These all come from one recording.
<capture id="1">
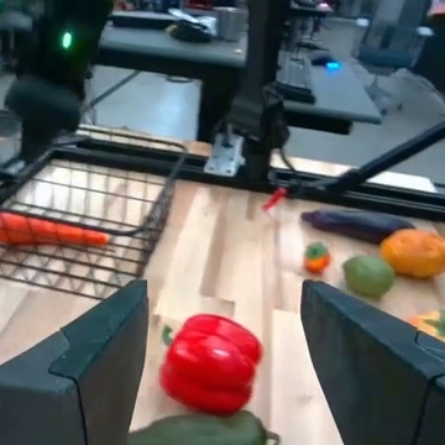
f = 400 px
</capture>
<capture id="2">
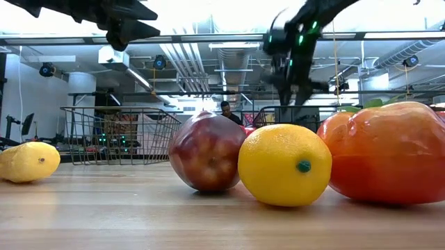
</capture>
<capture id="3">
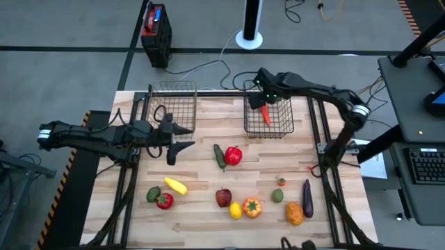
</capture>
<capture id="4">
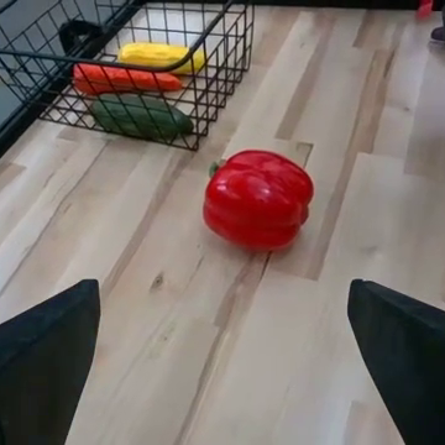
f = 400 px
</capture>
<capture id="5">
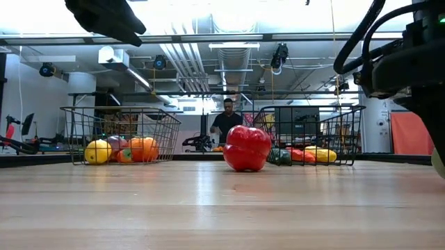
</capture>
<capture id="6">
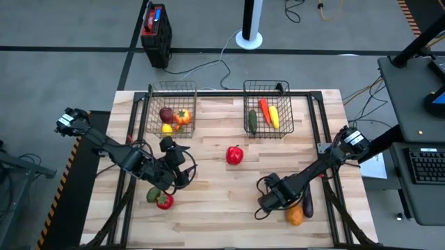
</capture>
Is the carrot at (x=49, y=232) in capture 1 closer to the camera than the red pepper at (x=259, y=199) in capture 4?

No.

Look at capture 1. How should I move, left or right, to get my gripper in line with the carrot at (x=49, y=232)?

Left.

